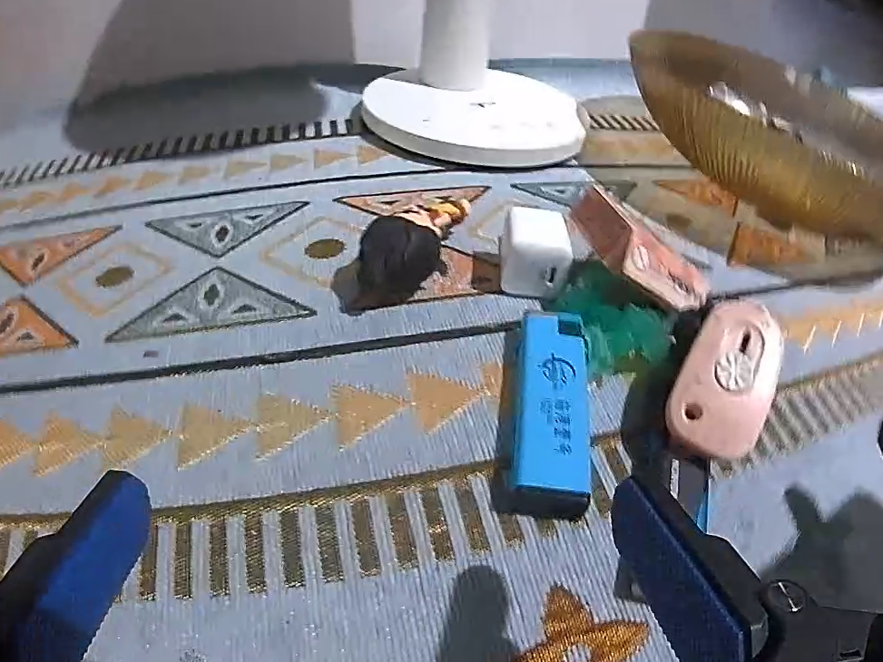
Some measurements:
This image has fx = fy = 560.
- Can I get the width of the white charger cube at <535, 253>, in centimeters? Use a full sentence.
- The white charger cube at <535, 253> has a width of 3.0cm.
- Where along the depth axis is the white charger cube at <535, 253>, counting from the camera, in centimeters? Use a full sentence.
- The distance from the camera to the white charger cube at <535, 253> is 21.4cm.
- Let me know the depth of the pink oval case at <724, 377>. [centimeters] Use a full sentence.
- From the viewpoint of this photo, the pink oval case at <724, 377> is 15.3cm away.
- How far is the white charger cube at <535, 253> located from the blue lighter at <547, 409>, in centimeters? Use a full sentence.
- In the real scene, the white charger cube at <535, 253> and the blue lighter at <547, 409> are separated by 7.1cm, point to point.
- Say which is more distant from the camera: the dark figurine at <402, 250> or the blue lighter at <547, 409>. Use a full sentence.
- From the camera's viewpoint, the farther of the dark figurine at <402, 250> and the blue lighter at <547, 409> is the dark figurine.
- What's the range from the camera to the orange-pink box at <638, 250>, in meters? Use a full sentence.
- The orange-pink box at <638, 250> is at a depth of 0.187m.
